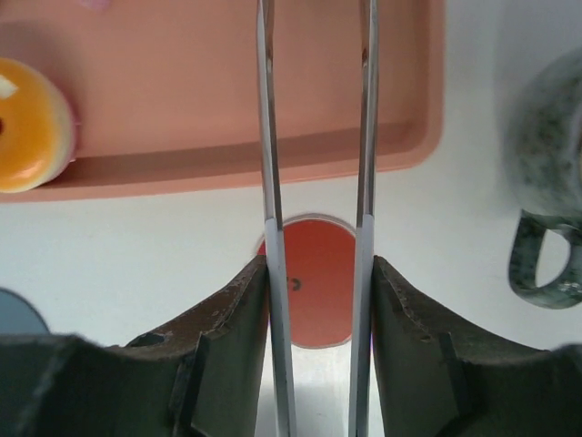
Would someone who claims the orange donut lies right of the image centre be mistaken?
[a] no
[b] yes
b
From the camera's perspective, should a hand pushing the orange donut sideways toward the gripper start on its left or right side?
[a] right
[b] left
b
